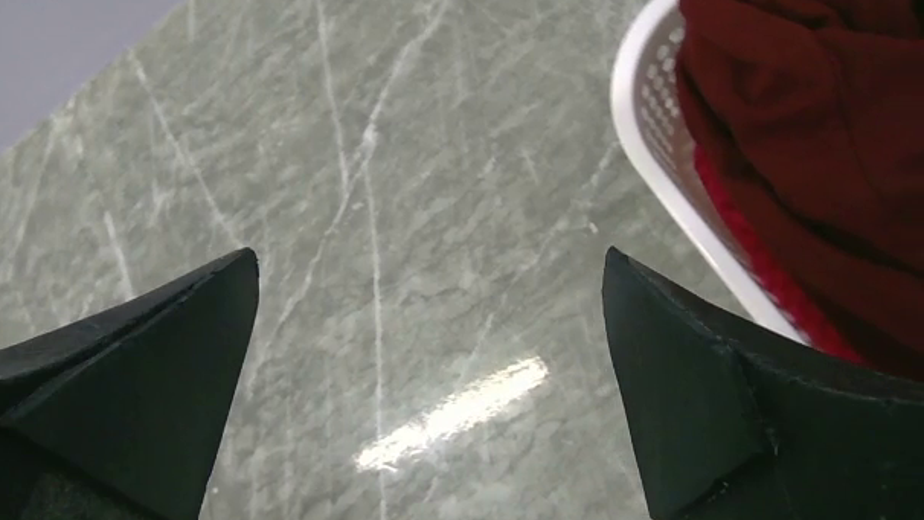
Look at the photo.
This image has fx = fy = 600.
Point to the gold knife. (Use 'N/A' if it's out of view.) N/A
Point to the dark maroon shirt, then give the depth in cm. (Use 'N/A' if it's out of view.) column 818, row 107, 24 cm
